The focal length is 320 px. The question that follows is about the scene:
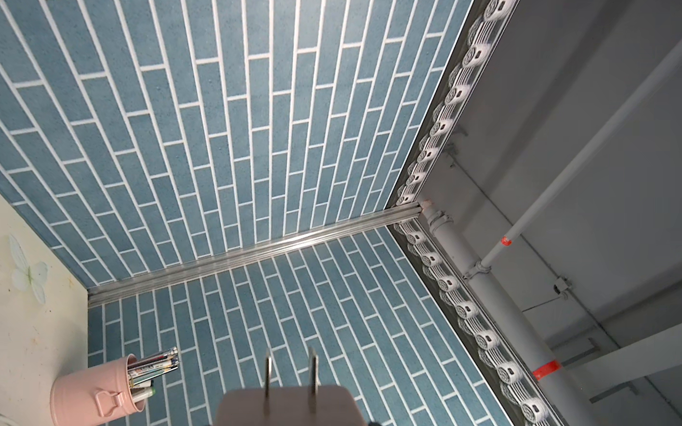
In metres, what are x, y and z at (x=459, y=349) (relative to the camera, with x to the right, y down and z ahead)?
(0.272, 0.306, 0.795)

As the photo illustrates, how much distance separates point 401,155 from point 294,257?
1.212 feet

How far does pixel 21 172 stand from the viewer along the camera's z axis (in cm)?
44.9

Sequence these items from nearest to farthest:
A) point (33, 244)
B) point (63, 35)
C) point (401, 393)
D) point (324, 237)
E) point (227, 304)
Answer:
1. point (63, 35)
2. point (33, 244)
3. point (401, 393)
4. point (227, 304)
5. point (324, 237)

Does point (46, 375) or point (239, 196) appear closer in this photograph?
point (46, 375)

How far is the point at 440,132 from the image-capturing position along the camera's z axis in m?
0.851

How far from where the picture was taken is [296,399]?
8.7 cm

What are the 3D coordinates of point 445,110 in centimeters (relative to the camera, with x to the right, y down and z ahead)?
(22.4, -21.0, 80.0)

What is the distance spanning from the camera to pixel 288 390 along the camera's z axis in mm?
91

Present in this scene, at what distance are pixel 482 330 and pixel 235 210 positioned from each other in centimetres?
65.6

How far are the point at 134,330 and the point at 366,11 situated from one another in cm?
77.2

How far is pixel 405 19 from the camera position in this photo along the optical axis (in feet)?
1.979

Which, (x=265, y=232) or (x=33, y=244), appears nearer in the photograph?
(x=33, y=244)

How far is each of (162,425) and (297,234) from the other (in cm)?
52.4

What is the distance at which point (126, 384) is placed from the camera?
17.66 inches

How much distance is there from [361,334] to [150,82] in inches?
25.38

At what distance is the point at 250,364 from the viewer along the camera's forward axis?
684 millimetres

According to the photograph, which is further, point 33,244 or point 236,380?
point 236,380

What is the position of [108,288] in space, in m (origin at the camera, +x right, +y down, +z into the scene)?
(-0.566, 0.170, 0.696)

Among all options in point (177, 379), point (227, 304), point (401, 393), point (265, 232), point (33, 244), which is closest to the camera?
point (33, 244)

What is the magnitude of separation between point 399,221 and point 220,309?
0.561 m

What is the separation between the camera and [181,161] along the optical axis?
1.890 feet

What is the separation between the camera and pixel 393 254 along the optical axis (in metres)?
0.930
